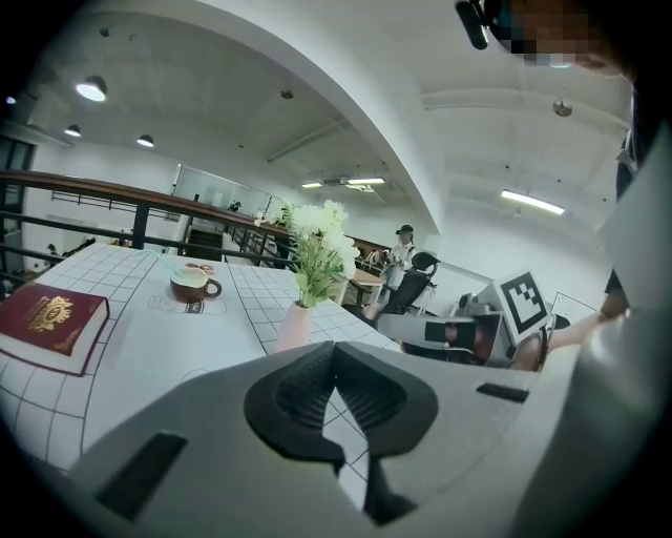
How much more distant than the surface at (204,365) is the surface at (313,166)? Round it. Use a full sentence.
Seen from the camera, the surface at (313,166) lies further off than the surface at (204,365) by about 4.5 m.
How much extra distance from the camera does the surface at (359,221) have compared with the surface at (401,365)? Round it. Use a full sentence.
With the surface at (401,365) set to zero depth, the surface at (359,221) sits at 5.0 m.
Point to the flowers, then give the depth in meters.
(317,241), 0.3 m
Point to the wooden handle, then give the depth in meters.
No wooden handle in view, so I can't say.
